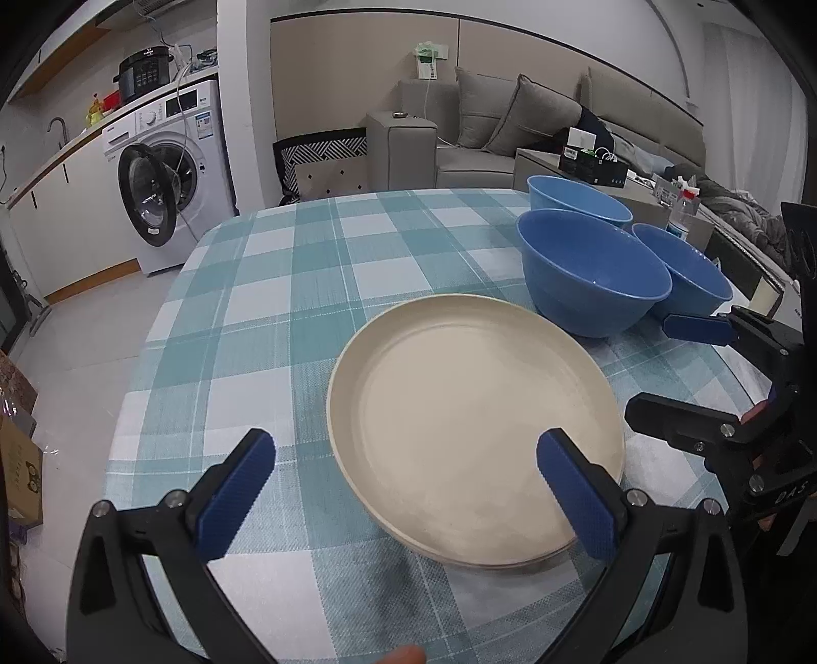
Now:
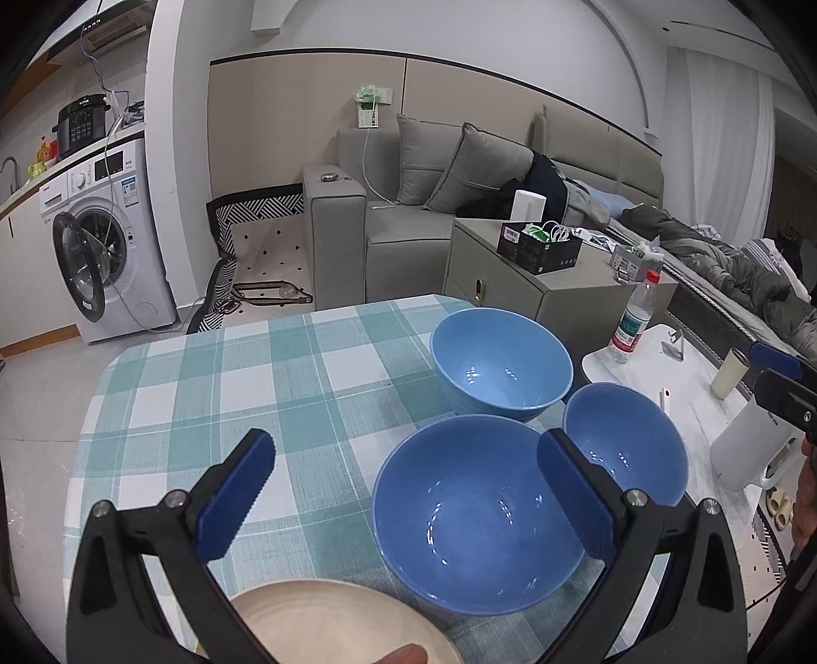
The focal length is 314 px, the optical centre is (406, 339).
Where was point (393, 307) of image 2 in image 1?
[481, 192]
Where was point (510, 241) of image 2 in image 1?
[569, 158]
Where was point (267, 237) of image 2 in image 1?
[331, 177]
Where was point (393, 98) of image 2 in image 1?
[450, 54]
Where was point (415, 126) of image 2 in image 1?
[472, 77]
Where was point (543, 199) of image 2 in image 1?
[593, 136]
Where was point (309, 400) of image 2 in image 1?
[427, 231]
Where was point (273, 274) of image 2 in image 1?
hidden
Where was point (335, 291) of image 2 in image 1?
hidden
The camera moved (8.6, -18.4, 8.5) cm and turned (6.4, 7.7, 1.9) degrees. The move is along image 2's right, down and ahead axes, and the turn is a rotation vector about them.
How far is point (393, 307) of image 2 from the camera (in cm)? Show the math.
Match in image 1: (481, 192)
Lens distortion: too large to triangulate
Depth by eye ≈ 54.4 cm
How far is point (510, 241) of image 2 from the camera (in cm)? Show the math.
Match in image 1: (569, 158)
Lens distortion: too large to triangulate
Depth by eye ≈ 63.1 cm
